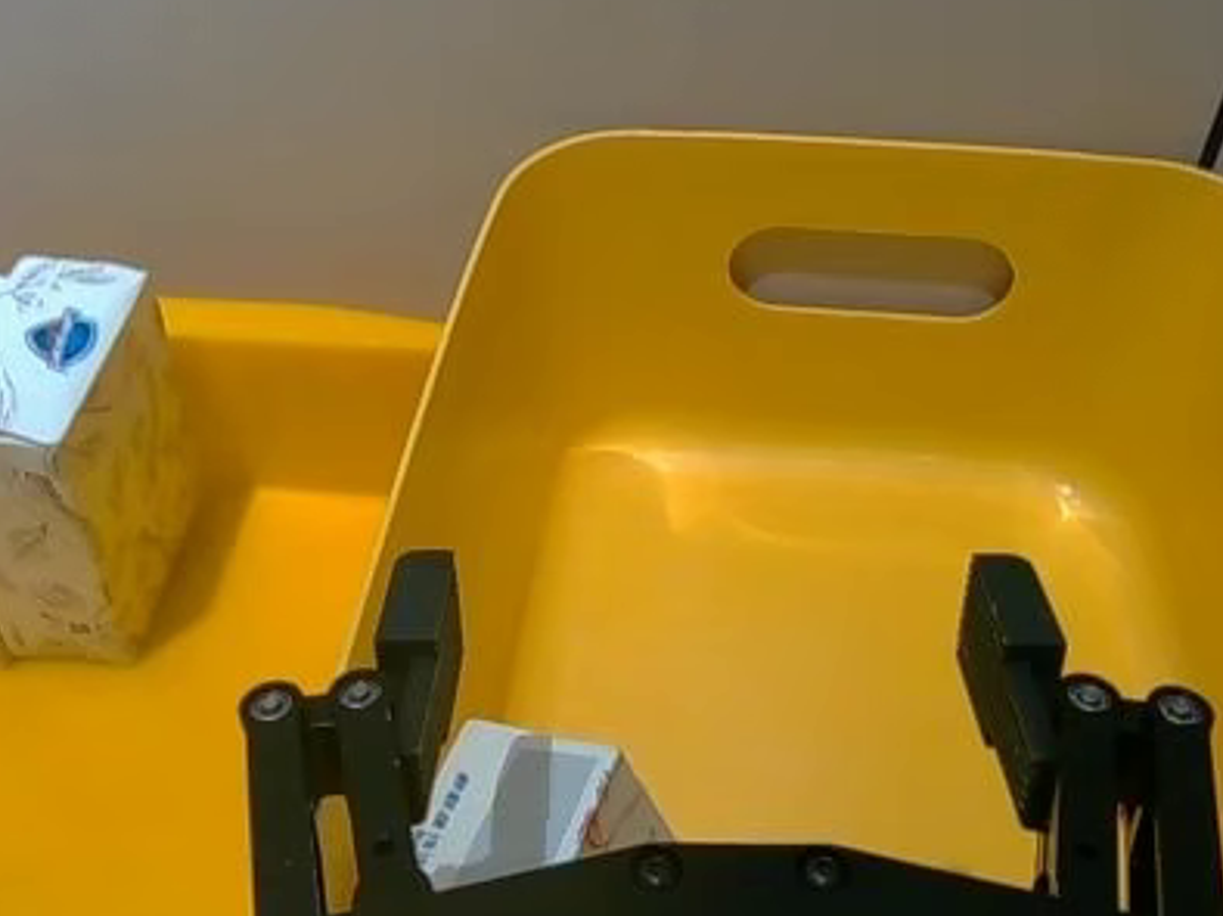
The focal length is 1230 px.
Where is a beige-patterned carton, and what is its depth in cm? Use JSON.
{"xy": [57, 442], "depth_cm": 27.5}
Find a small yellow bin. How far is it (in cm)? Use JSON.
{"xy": [712, 501], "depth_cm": 38.8}
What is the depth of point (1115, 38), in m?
0.297
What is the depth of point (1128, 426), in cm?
36.7
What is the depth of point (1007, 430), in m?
0.385
